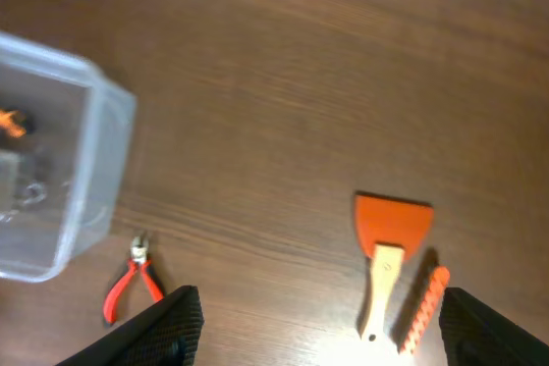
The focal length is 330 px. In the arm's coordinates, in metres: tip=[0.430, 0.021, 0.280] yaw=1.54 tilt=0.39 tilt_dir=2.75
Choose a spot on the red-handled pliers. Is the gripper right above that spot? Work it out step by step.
Red-handled pliers: at (138, 262)
Where the gripper would land: (282, 194)
Offset right in the image ≈ -0.160 m
Offset up in the image ≈ -0.074 m
Image right, in the arm's axes = (cos(yaw), sin(yaw)) = (cos(1.54), sin(1.54)) = (0.031, 1.000)
Image up, in the arm's axes = (-sin(yaw), cos(yaw)) = (-1.000, 0.031)
Move = offset right · image right + offset up · image up = -0.160 · (0.031, 1.000) + (-0.074) · (-1.000, 0.031) = (0.069, -0.162) m
New position = tip + move = (0.430, 0.021) + (0.069, -0.162) = (0.499, -0.141) m
Length of the move = √(0.069² + (-0.162)²) = 0.176 m
Lined up (within 0.02 m)? 0.176 ≥ 0.02, so no
